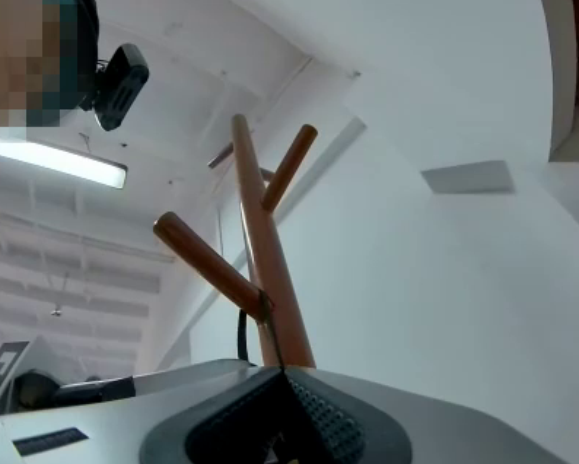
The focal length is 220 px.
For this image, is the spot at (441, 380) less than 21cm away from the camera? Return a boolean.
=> False
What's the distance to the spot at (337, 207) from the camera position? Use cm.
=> It's roughly 89.5cm from the lens.
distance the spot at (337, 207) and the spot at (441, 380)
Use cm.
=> Close to 69.6cm.
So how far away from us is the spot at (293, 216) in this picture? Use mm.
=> The spot at (293, 216) sits about 1114mm away.
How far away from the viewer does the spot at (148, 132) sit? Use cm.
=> The spot at (148, 132) sits about 167.3cm away.
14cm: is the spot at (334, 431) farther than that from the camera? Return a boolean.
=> False
